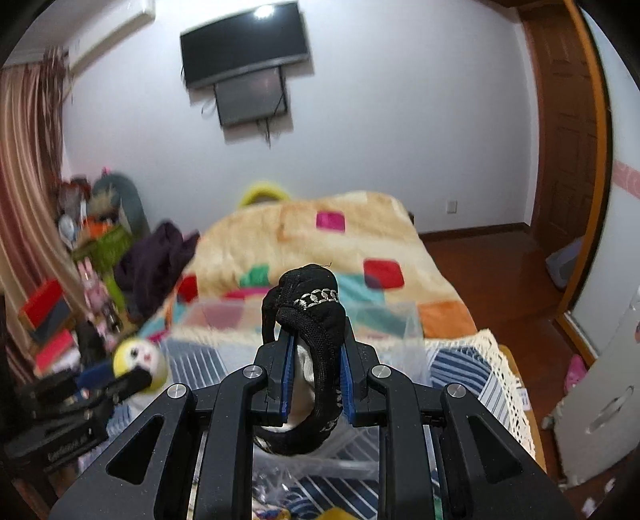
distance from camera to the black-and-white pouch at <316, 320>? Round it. That's 10cm.
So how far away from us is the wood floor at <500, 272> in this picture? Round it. Roughly 123cm.
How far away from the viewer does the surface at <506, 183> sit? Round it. 141cm from the camera.
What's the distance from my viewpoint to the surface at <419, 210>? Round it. Approximately 155cm.
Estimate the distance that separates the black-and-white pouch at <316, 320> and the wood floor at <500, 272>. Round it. 163cm or so.
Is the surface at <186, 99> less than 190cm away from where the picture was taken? yes
